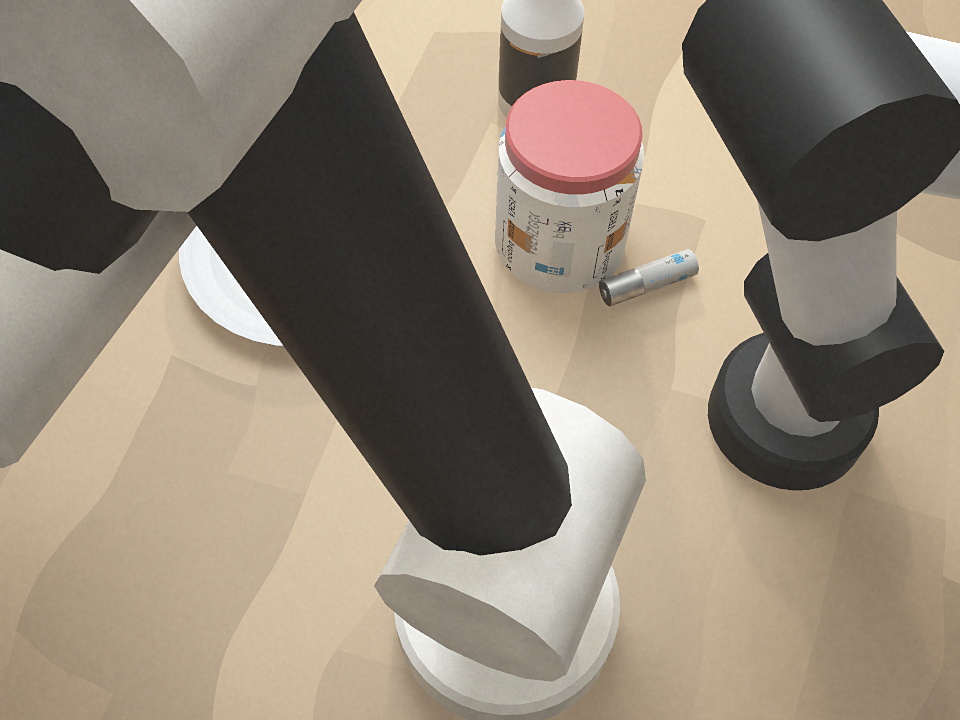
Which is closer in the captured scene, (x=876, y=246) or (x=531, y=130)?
(x=876, y=246)

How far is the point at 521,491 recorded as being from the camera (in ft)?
1.35

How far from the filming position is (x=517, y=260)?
2.249 feet

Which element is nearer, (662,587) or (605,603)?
(605,603)

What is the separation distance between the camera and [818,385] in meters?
0.53

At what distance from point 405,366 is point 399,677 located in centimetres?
28.5

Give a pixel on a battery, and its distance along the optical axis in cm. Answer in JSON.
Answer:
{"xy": [648, 277], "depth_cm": 69.0}

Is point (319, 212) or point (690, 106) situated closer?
point (319, 212)

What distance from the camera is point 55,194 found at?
27.3 centimetres

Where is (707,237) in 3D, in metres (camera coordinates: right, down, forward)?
(0.156, -0.084, 0.729)

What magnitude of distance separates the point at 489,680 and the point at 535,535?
14.0 centimetres

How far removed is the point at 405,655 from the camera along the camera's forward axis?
55.5 centimetres

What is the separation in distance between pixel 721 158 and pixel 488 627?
447mm

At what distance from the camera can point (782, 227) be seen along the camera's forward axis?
383 millimetres

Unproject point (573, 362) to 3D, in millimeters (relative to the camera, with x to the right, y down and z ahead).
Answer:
(60, 2, 675)

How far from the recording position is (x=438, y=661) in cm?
54.1

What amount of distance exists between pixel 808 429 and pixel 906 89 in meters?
0.29

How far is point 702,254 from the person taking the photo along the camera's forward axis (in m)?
0.72
